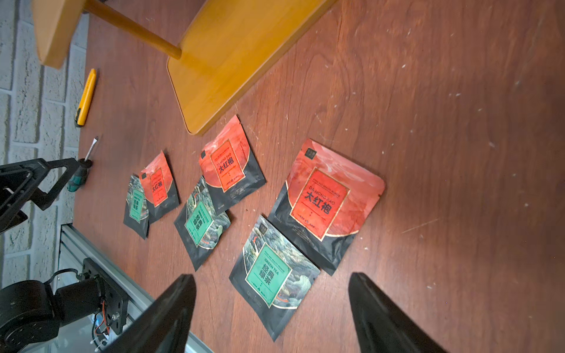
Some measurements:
<question>Which way should I jog the tool to line it up with the red bag at column 326, row 199, left or right?</question>
<answer>right</answer>
<question>How far into the scene is the red bag at column 326, row 199, counting from the camera? No need to be exact. Spell it out.</question>
<answer>eighteen centimetres</answer>
<question>How far ahead of the fingertips is the green bag at column 272, row 275, measured along the gripper's pointing direction? No need to be exact. Spell it out.</question>
<answer>eight centimetres</answer>
